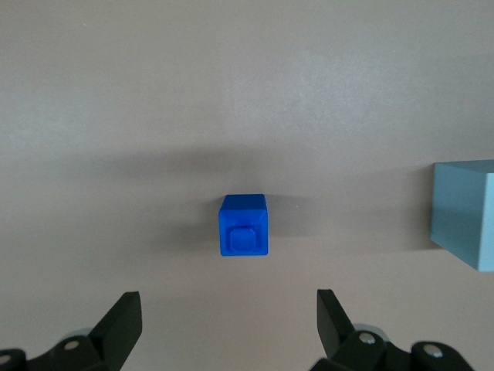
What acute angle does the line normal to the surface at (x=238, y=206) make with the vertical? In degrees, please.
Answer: 89
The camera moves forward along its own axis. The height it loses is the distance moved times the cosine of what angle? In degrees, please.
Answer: 12
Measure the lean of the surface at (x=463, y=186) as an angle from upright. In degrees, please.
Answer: 1
